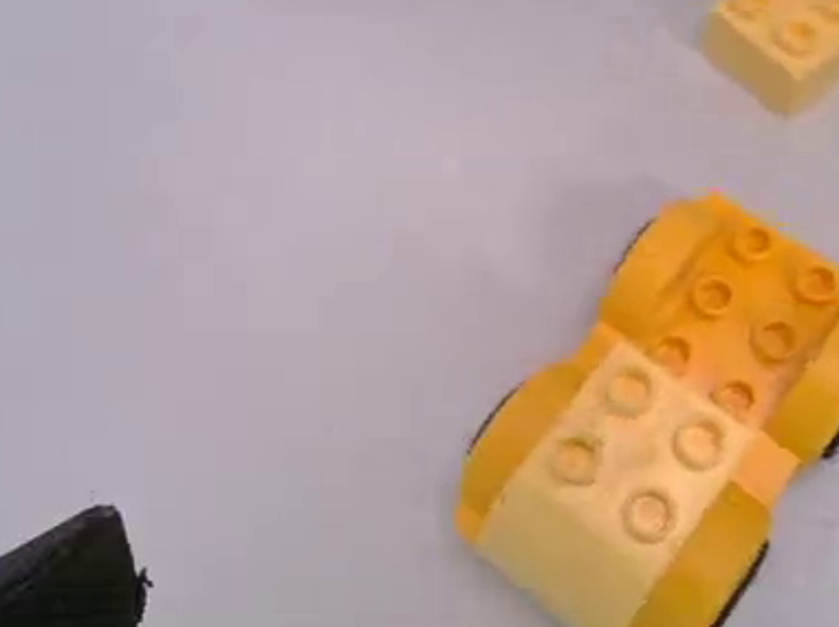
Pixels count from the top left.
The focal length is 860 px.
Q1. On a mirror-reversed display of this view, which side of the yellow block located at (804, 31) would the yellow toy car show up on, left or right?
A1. right

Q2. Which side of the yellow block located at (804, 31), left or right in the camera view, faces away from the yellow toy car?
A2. right

